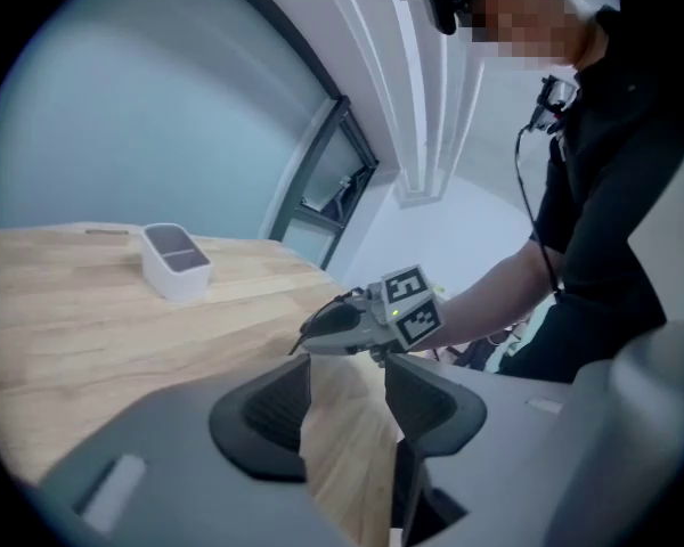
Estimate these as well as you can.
The extra depth of the spot at 420,241 over the spot at 379,144 is 1.10 metres.
The actual distance between the spot at 304,361 and the spot at 420,241 is close to 2.76 metres.
The depth of the spot at 400,215 is 2.60 metres.
Given the spot at 304,361 and the spot at 348,266, the farther one from the lens is the spot at 348,266.
The estimated depth of the spot at 356,145 from the camera is 1.41 metres.
Judging by eye, the spot at 461,252 is 2.26 metres from the camera.
The spot at 400,215 and the spot at 461,252 are 1.10 metres apart.
